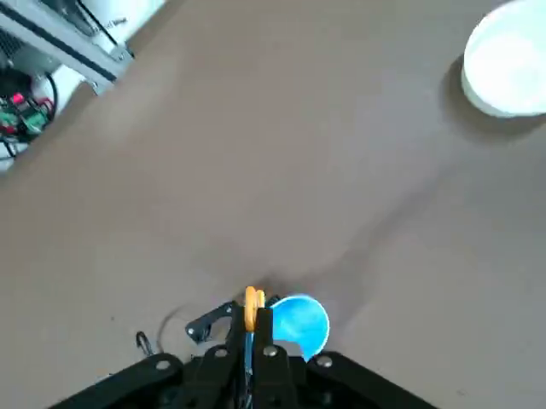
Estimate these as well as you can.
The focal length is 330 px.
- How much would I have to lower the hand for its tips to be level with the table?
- Approx. 26.7 cm.
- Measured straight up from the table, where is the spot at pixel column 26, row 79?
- Approx. 1.5 cm.
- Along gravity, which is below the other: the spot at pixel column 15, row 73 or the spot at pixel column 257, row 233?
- The spot at pixel column 257, row 233.
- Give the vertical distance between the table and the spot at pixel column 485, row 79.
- Approx. 1.5 cm.
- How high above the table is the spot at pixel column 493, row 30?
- Approx. 3.8 cm.
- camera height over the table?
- Approx. 42.0 cm.
